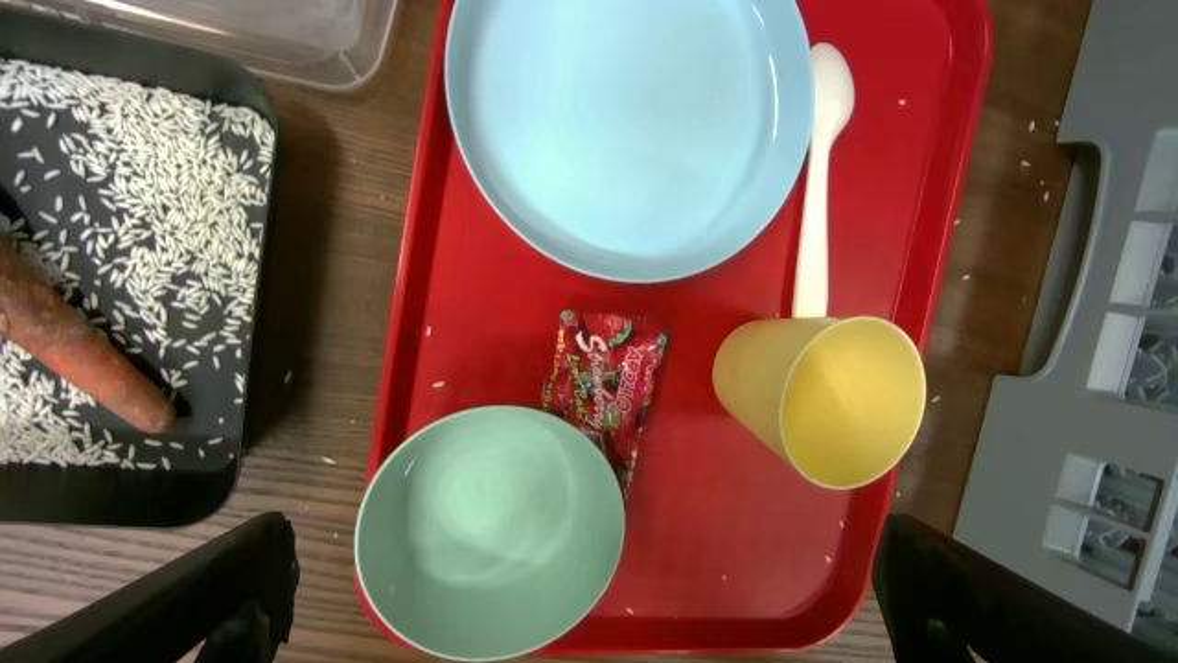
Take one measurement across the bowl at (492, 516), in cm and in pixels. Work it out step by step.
Physical size ≈ 11.8 cm
Opposite edges: (356, 534), (623, 534)
Size in the image = 623 − 356 = 267 px
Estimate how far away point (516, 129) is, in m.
0.286
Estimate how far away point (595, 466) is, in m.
0.283
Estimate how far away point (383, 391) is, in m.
0.277
